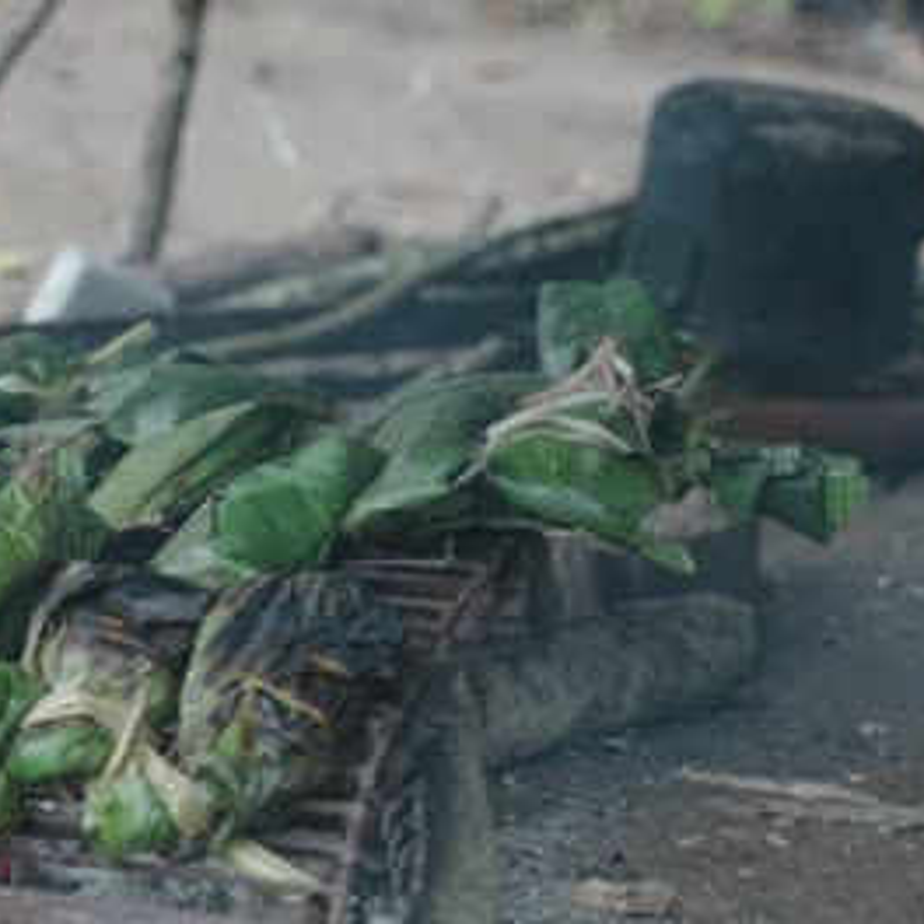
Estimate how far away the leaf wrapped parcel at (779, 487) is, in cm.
419.1
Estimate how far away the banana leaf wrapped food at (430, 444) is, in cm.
397.3
